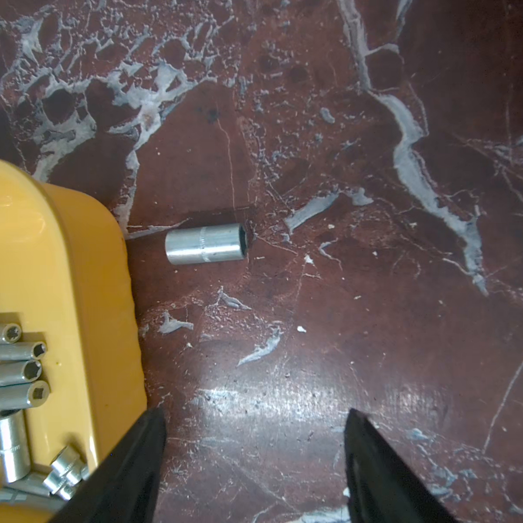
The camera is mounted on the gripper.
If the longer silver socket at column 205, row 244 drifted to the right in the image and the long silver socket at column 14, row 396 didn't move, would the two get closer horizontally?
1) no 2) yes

1)

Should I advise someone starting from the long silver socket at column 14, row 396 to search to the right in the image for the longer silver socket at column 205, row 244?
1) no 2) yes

2)

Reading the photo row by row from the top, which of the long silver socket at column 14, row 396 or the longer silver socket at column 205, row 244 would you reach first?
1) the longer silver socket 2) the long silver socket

1)

